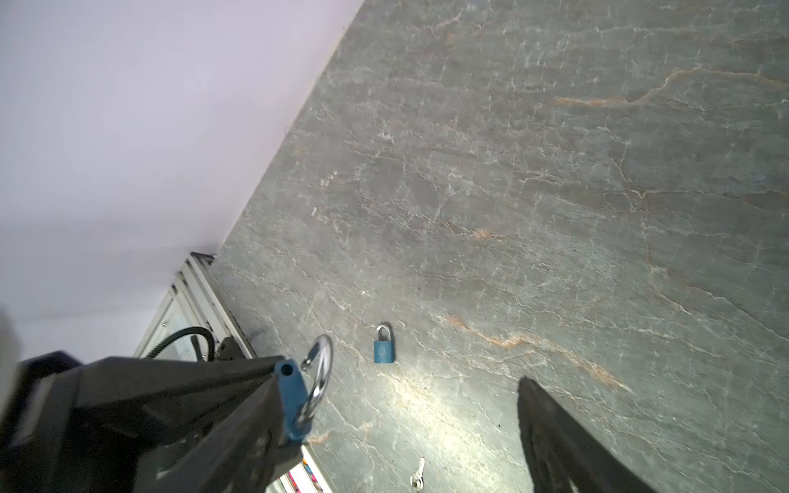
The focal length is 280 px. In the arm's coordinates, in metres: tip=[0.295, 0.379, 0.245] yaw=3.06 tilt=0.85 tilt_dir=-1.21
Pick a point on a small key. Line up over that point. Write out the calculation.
Small key: at (418, 471)
Spot straight below the gripper: (493, 345)
Error right in the image ≈ -0.092 m
Error up in the image ≈ -0.124 m
Image right, in the arm's axes = (cos(yaw), sin(yaw)) = (cos(3.06), sin(3.06)) = (-0.997, 0.082)
Image up, in the arm's axes = (-sin(yaw), cos(yaw)) = (-0.082, -0.997)
Move = error right × image right + error up × image up = -0.092 × (-0.997, 0.082) + (-0.124) × (-0.082, -0.997) = (0.102, 0.116) m
Target = tip + move = (0.295, 0.379) + (0.102, 0.116) = (0.397, 0.495) m
Length of the move = √(0.102² + 0.116²) = 0.154 m
Lined up before the move (within 0.02 m)? 0.154 ≥ 0.02, so no
